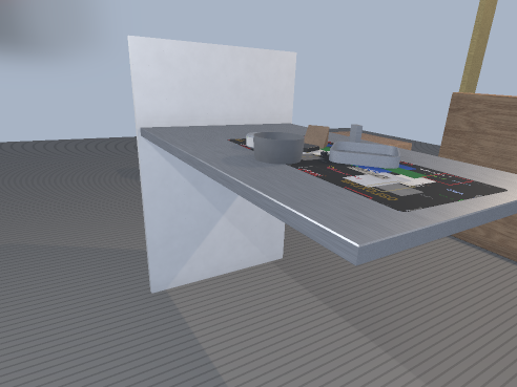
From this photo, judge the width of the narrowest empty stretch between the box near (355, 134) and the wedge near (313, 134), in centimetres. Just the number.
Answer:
11.7
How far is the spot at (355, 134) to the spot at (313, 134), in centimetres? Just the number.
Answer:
16.5
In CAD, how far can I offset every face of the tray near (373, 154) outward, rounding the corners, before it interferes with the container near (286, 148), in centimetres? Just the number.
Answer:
6.9
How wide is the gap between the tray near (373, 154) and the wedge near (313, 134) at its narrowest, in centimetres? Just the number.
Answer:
4.3
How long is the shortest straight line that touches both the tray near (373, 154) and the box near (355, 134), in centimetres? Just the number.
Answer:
15.7
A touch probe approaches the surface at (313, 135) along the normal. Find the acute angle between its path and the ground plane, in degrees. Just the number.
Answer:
51
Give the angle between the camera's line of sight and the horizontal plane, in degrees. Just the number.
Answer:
18
